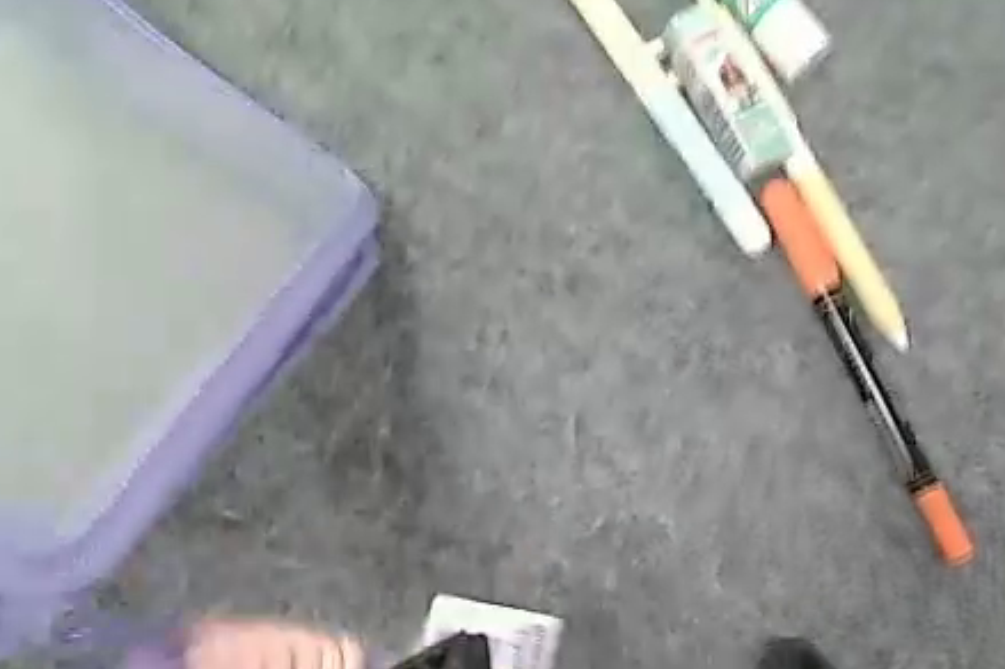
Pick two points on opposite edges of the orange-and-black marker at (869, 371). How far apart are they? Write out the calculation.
Physical size: about 14.6 cm
Opposite edges: (769, 180), (967, 559)
Apparent size = sqrt((967 - 769)^2 + (559 - 180)^2) = 428 px
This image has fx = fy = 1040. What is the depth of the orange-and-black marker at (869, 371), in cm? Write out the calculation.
Depth = focal length * physical size / apparent size = 1040 * 14.6 / 428 = 35.5 cm
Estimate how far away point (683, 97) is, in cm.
37.6
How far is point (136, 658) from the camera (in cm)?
30.4
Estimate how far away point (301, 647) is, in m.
0.310
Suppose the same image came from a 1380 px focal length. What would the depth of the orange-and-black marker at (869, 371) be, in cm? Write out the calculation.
Depth = focal length * physical size / apparent size = 1380 * 14.6 / 428 = 47.1 cm
